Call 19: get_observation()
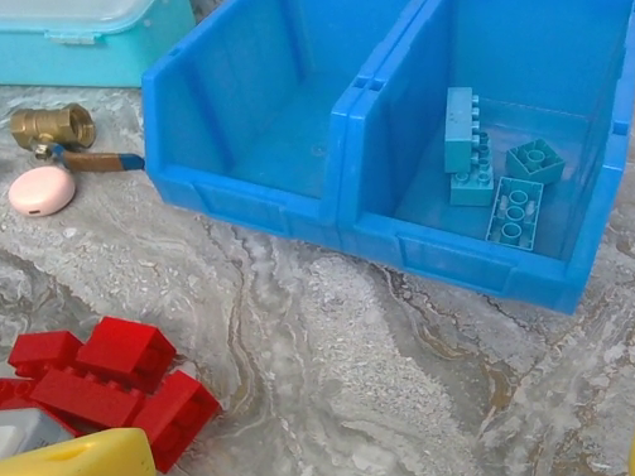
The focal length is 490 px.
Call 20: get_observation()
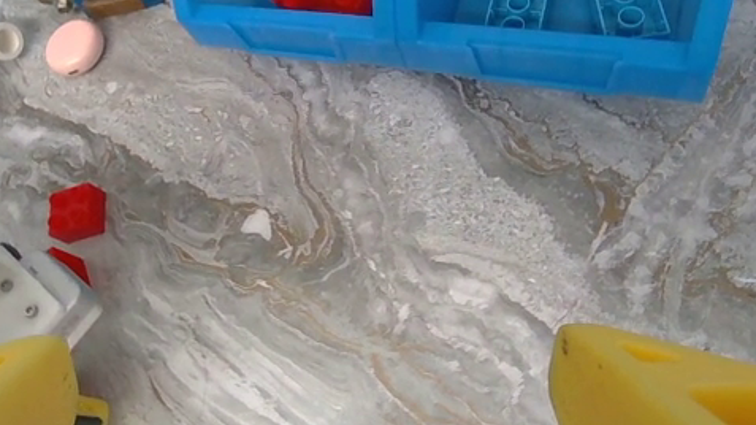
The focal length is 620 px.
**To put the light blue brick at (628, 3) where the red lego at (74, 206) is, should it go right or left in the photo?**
left

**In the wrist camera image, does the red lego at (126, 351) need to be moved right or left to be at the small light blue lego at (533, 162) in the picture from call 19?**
right

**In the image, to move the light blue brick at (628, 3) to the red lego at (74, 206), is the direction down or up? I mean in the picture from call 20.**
down

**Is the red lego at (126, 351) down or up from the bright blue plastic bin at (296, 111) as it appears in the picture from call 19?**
down

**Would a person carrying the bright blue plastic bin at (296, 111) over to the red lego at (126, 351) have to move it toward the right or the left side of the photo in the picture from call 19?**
left

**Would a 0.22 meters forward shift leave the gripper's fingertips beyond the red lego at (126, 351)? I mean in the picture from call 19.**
yes

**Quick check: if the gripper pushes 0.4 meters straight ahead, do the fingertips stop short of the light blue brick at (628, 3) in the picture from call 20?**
no

